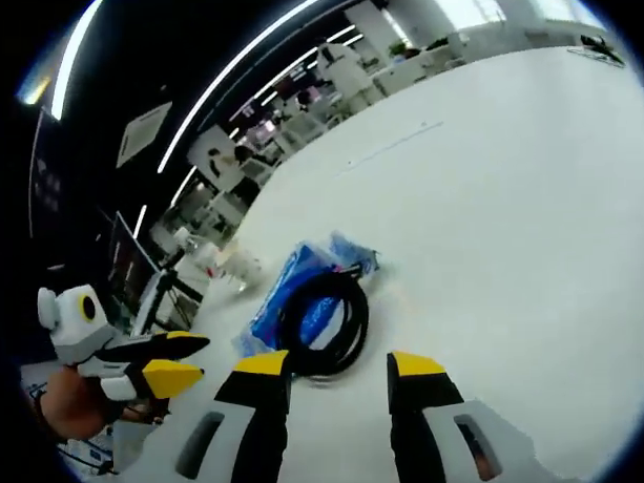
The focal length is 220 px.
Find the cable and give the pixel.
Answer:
[324,320]

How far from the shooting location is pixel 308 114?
2402mm

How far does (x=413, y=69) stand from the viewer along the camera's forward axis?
2183 mm

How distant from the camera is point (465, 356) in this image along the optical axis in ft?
0.391

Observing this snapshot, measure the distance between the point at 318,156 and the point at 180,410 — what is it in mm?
850

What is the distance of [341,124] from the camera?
95.4 centimetres

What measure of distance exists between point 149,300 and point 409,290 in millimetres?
658

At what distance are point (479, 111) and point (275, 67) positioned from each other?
5.444 m

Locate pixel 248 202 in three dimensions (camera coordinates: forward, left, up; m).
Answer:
(3.335, 1.159, 0.622)

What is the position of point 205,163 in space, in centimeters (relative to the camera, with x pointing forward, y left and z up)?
(437.9, 268.6, 180.3)

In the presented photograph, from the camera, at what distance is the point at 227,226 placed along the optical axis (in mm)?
4143

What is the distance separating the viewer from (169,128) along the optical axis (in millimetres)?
3242

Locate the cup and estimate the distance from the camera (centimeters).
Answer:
(240, 268), 36.5 centimeters

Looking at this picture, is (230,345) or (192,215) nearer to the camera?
(230,345)

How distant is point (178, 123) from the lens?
321.7cm

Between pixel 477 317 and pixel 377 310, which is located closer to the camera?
pixel 477 317

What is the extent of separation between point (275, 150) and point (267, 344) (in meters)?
3.609

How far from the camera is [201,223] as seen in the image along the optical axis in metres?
4.379

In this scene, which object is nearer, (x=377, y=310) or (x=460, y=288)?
(x=460, y=288)
